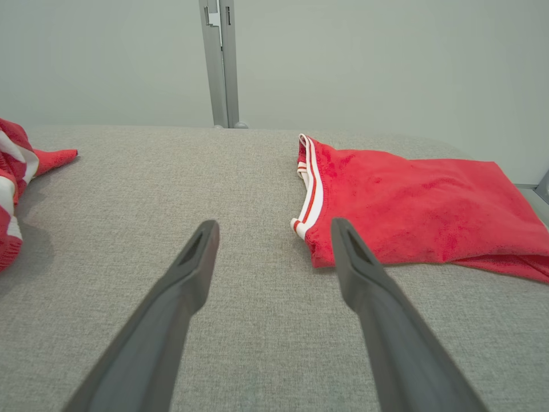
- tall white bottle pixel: No tall white bottle in this image.
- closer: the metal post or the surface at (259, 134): The surface at (259, 134).
